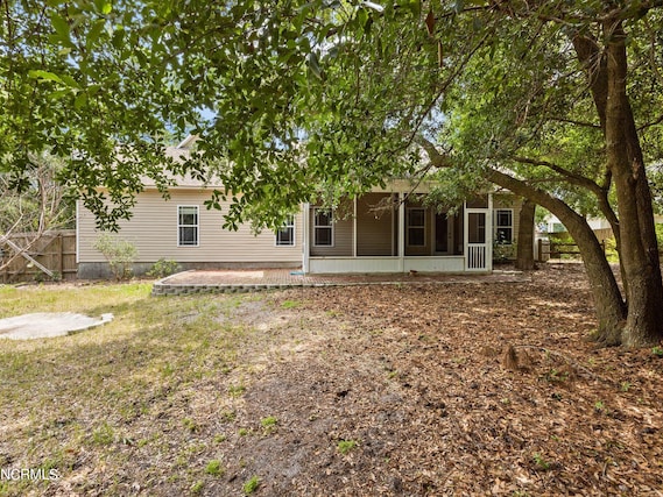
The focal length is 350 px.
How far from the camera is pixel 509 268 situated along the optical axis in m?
12.9

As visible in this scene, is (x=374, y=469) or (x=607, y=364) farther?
(x=607, y=364)

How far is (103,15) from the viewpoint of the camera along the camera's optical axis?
1384mm

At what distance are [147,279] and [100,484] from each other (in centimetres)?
1033

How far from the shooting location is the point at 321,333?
5.32m

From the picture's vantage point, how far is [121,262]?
11.5m

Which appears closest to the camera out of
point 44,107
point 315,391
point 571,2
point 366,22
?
point 366,22

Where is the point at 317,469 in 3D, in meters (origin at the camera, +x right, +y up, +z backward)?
(-0.09, -1.46, -2.30)

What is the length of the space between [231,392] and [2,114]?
312 centimetres

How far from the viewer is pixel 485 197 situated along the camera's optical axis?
1075 cm

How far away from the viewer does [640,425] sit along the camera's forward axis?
259 centimetres

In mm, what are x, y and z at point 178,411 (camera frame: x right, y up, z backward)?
(-1395, -1489, -3170)

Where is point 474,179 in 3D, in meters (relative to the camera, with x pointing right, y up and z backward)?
(2.12, 1.02, -5.21)

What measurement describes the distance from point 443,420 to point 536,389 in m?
1.09

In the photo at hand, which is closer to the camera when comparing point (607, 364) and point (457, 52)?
point (457, 52)

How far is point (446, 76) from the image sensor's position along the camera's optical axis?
362cm

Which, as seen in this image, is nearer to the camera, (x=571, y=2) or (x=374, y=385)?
(x=571, y=2)

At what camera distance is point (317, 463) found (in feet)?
7.72

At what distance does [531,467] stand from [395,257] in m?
9.02

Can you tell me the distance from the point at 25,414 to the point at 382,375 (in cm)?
341

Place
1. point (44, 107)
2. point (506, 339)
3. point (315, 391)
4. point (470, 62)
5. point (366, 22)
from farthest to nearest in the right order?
point (506, 339), point (470, 62), point (315, 391), point (44, 107), point (366, 22)

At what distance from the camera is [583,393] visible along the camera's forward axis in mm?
3093

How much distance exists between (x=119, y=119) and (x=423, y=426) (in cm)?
337
